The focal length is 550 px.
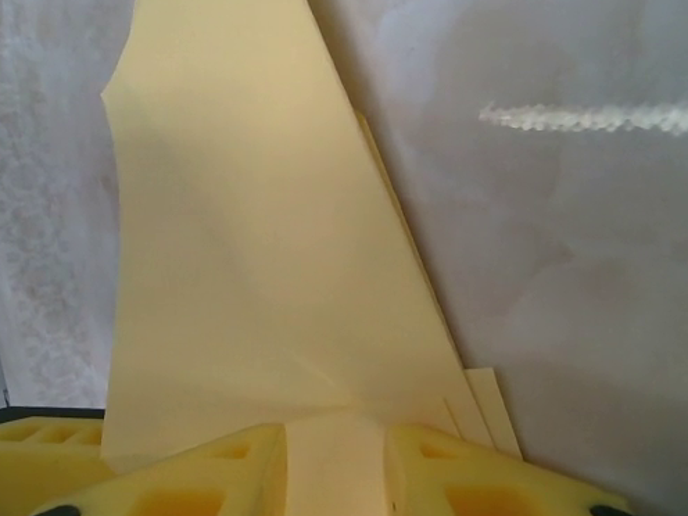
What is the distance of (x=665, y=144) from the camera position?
0.056 metres

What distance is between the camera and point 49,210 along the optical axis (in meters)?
0.262

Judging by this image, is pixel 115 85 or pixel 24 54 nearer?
pixel 115 85

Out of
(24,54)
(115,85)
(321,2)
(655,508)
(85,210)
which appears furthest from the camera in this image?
(24,54)

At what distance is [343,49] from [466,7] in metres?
0.025

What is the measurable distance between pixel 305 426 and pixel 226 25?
0.267 ft

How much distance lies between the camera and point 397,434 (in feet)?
0.277

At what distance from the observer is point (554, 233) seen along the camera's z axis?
0.068 m

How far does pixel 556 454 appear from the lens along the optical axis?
75 mm

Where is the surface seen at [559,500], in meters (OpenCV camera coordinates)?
(0.026, 0.029, 0.066)

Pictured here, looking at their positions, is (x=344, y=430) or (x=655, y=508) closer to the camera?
(x=655, y=508)

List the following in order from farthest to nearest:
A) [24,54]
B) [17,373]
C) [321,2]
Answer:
1. [17,373]
2. [24,54]
3. [321,2]

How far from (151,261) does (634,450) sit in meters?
0.116

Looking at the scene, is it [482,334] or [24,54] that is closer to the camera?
[482,334]

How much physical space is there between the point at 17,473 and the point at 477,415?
9.9 centimetres

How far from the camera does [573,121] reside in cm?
6.3

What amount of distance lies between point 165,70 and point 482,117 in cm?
8.0

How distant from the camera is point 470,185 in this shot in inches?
2.98

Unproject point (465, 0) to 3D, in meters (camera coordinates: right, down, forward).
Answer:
(0.016, -0.033, 0.070)

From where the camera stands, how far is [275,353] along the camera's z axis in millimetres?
115

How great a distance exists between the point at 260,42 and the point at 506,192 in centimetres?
5.5

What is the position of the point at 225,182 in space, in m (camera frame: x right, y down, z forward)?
(-0.025, -0.016, 0.114)

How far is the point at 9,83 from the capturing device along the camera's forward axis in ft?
0.888
